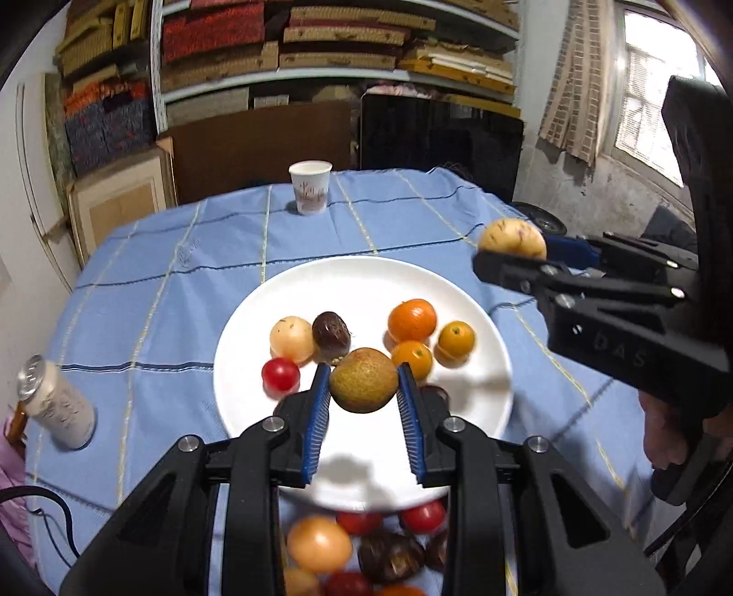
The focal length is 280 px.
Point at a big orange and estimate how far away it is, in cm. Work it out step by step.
Location: (413, 319)
Edge pixels: (388, 321), (436, 319)
Span in pixels = √((436 - 388)² + (321 - 319)²) = 48 px
Actual span ≈ 4.3 cm
Depth = focal length × actual span / span in pixels = 280 × 4.3 / 48 = 25.1 cm
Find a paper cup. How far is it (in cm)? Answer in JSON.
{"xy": [309, 176], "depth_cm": 42.1}
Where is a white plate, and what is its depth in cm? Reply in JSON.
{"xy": [362, 472], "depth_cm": 18.0}
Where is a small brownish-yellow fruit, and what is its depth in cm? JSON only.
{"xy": [515, 236], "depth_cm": 13.1}
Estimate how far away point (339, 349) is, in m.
0.239
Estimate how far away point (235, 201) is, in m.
0.513
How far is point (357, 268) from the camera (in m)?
0.319
